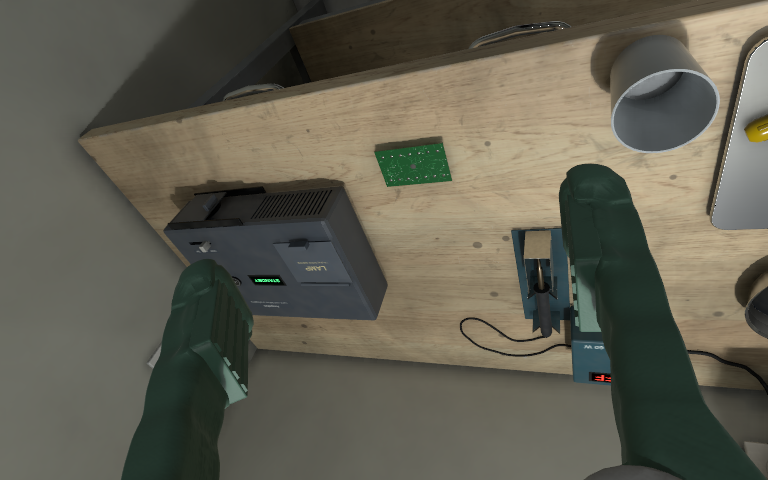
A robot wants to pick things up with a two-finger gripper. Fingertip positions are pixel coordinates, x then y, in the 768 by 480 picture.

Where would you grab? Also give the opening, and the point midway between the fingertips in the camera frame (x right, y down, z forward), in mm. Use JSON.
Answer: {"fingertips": [[407, 133], [417, 186]], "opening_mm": 81, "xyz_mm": [37, -102, 556]}

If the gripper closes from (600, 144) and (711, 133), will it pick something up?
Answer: No

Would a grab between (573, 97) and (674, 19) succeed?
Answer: No

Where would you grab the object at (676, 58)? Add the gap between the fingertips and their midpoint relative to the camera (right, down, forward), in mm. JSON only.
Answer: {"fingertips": [[601, 118], [720, 71]], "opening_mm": 90, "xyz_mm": [237, -125, 376]}

